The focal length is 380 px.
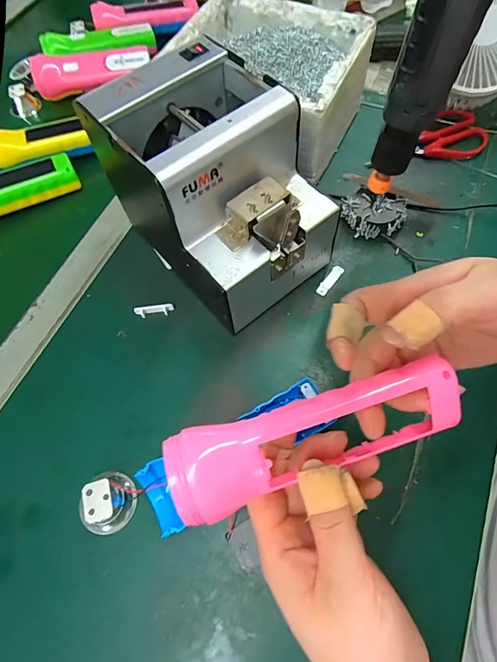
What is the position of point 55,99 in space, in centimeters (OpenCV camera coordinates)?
(-26.2, -31.3, 51.6)

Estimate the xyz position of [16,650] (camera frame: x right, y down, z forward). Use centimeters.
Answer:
(-15.5, 21.4, 25.5)

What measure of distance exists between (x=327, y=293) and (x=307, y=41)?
259 millimetres

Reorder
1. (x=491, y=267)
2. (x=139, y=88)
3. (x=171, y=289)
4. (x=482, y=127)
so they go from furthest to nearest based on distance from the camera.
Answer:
(x=482, y=127) → (x=171, y=289) → (x=139, y=88) → (x=491, y=267)

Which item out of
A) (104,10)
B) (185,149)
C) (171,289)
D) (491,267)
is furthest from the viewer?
(104,10)

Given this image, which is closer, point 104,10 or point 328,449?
point 328,449

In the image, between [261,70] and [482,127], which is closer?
[261,70]

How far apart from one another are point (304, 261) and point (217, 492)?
0.752ft

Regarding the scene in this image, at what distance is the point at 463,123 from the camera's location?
0.45m

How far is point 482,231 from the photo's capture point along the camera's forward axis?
0.41 m

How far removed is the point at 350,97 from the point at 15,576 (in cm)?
54.7

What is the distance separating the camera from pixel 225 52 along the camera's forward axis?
0.30 m

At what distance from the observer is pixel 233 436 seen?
7.63 inches

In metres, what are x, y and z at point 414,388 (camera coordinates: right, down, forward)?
(0.086, 0.030, 0.198)

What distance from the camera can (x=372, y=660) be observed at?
165 mm

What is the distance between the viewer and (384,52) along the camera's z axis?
50.0 cm

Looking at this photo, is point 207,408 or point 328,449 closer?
point 328,449

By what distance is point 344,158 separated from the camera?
17.04 inches

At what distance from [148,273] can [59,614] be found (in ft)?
0.95

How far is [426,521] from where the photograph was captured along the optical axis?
30.2 centimetres

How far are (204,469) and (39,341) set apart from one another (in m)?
0.25

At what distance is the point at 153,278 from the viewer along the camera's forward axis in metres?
0.39

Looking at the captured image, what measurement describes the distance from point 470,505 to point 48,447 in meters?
0.34
